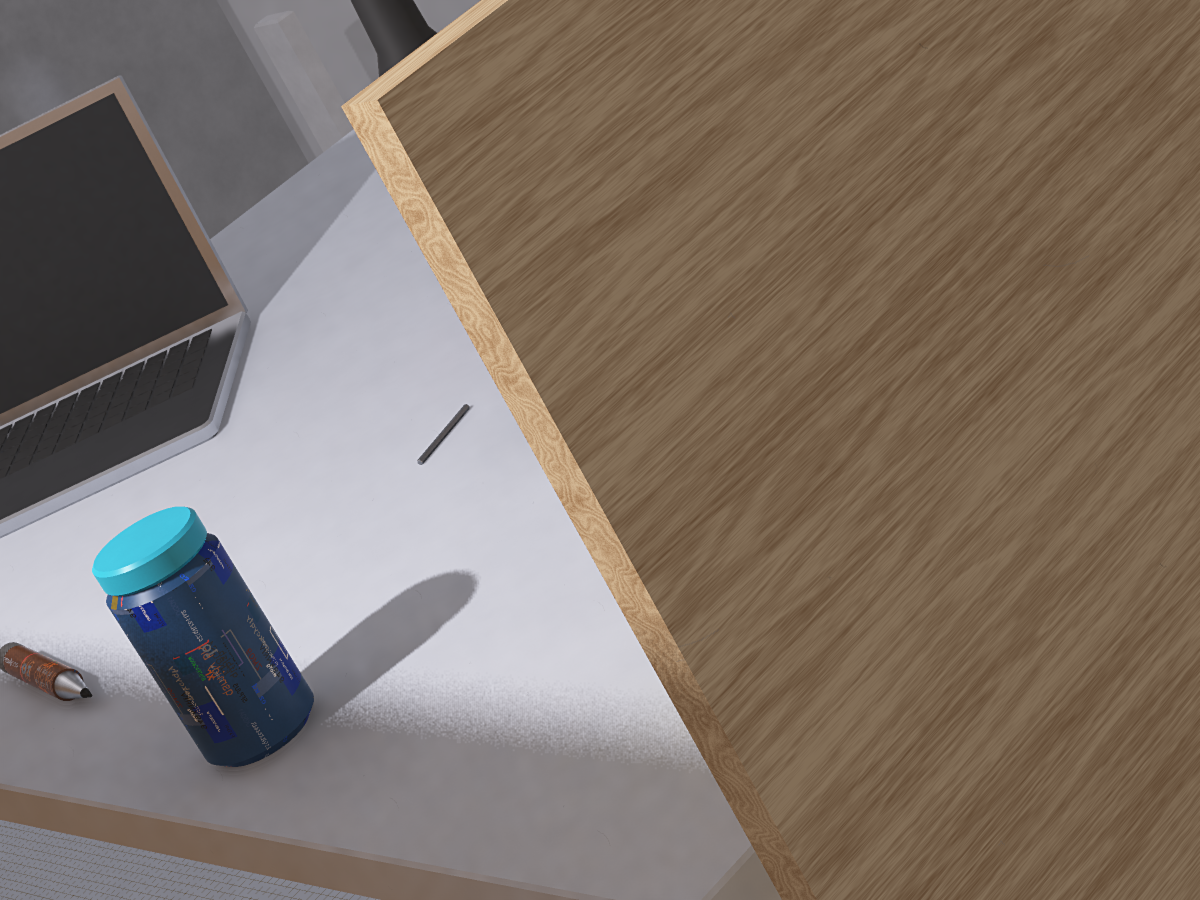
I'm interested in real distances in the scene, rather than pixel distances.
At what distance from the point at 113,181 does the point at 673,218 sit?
1146 millimetres

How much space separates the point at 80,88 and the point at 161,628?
9.046 ft

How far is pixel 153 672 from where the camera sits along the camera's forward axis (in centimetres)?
137.9

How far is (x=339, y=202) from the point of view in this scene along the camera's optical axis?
2.227m

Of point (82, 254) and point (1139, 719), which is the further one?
point (82, 254)

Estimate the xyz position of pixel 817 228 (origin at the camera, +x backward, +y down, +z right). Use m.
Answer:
(-0.992, -0.079, 0.078)

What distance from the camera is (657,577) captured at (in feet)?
3.094

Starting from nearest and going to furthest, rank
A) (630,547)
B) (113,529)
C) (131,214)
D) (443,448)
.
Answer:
1. (630,547)
2. (443,448)
3. (113,529)
4. (131,214)

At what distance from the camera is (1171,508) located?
1118 millimetres

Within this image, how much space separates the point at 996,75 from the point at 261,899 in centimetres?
214.5

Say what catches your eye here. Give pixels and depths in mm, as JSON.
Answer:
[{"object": "marker", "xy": [42, 672], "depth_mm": 1588}]

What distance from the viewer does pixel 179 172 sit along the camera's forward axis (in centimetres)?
409.8

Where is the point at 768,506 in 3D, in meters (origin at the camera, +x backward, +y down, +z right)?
(-0.976, 0.020, 0.059)

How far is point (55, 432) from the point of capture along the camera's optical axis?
2.000 m

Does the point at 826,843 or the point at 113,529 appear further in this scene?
the point at 113,529

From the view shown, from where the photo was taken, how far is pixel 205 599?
1.358 metres

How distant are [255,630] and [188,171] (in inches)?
110.57

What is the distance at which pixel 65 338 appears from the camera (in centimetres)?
206.0
